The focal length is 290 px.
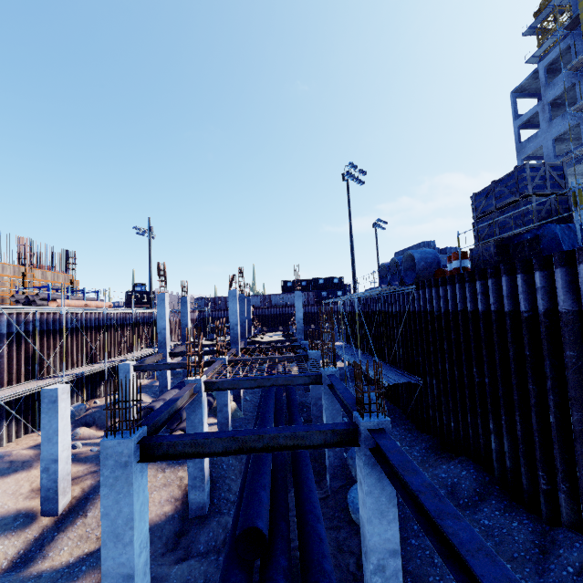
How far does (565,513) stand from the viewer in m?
6.30

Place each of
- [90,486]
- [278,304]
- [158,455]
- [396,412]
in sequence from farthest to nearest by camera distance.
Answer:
1. [278,304]
2. [396,412]
3. [90,486]
4. [158,455]

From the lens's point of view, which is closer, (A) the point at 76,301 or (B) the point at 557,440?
(B) the point at 557,440

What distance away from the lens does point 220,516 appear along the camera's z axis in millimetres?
10019

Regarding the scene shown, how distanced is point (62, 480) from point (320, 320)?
10.8 meters

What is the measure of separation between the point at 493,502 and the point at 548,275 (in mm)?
6176

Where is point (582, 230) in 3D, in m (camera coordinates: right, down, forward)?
(7.57, -1.58, 7.60)

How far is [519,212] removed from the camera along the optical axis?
8177 millimetres

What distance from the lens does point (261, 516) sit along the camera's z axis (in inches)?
252

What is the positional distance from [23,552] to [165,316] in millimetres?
13101

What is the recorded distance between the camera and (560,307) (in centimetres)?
617

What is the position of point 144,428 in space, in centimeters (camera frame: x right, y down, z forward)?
(-305, 285, 605)

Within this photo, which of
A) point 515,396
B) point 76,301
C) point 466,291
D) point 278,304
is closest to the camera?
point 515,396

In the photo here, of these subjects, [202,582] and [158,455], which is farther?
[202,582]

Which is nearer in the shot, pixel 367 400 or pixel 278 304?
pixel 367 400

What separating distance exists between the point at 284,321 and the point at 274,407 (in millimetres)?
35726

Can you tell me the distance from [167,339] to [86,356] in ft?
20.0

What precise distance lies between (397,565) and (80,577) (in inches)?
342

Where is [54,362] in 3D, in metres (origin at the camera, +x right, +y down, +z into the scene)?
(-14.54, 4.38, 17.88)

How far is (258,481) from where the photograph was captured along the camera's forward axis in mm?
7664

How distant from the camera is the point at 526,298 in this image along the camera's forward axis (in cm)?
706

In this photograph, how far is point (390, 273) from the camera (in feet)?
55.3

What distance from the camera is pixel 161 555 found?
29.1ft
